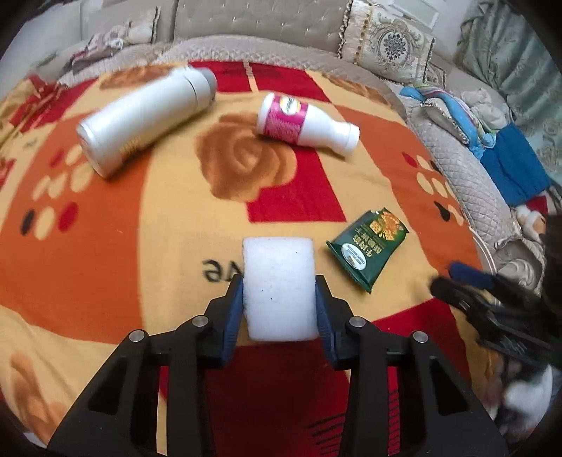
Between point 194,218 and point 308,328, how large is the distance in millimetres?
117

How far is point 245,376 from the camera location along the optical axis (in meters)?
0.11

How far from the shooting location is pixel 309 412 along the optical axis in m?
0.10

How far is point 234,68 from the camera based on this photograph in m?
0.34

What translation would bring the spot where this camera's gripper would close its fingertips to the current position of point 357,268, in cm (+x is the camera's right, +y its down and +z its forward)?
(5.9, -0.6, 2.1)

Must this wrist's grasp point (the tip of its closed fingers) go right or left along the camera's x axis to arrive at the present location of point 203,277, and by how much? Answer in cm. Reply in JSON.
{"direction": "left", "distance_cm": 5.2}

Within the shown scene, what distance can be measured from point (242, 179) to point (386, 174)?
0.18m

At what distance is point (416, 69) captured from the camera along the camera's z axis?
0.96m

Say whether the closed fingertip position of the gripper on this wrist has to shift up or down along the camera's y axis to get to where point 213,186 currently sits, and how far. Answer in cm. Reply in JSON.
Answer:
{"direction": "up", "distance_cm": 7.3}

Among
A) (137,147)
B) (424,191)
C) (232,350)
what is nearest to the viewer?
(232,350)

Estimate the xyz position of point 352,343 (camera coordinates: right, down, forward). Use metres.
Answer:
(0.027, 0.042, 0.068)

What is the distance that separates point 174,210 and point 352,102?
0.37 metres

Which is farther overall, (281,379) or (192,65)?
(192,65)

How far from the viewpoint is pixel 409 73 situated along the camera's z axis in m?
0.99

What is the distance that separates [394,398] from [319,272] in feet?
0.42

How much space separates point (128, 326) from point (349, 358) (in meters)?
0.14

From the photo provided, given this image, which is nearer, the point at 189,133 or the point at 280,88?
the point at 189,133

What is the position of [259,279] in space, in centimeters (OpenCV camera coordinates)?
(-1.0, 2.6, 10.9)

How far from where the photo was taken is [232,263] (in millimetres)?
151

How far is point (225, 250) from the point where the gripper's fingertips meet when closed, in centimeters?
4.9

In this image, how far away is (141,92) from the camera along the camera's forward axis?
150mm

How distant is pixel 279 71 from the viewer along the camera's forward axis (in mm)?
365

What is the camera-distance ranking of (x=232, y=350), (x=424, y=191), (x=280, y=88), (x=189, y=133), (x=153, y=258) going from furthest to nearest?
(x=280, y=88) > (x=424, y=191) > (x=189, y=133) > (x=153, y=258) > (x=232, y=350)

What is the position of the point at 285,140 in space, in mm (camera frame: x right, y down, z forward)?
(7, -97, 221)

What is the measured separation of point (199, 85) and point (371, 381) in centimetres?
27.7

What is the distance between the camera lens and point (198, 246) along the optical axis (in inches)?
5.99

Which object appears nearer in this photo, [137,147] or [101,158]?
[101,158]
